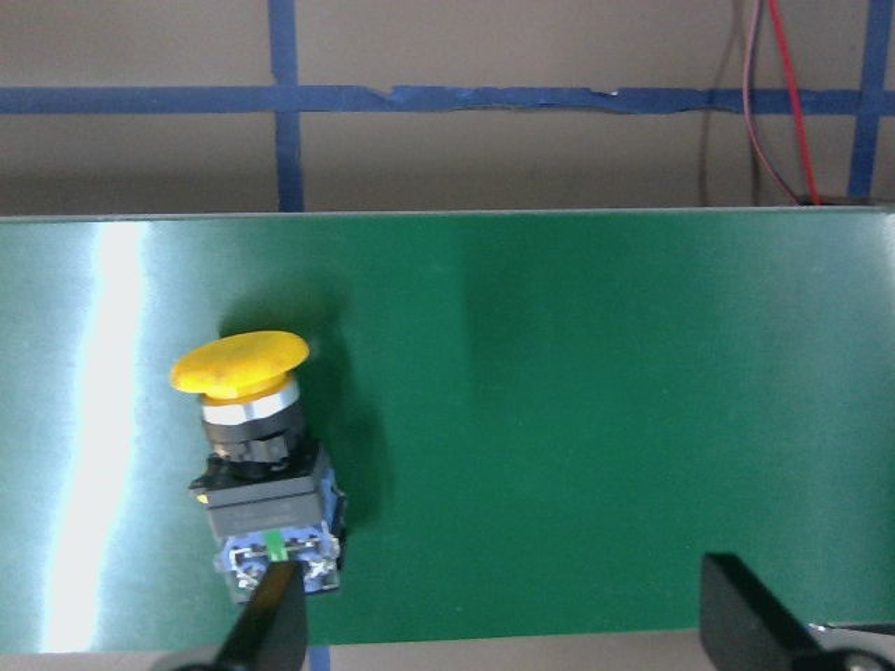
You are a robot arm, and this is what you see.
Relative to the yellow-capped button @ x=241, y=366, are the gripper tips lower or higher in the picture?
lower

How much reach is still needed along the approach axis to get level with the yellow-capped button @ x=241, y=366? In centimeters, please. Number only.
3.2

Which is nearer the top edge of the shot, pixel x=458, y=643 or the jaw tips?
the jaw tips

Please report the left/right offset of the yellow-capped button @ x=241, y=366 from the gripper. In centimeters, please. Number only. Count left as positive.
7.2

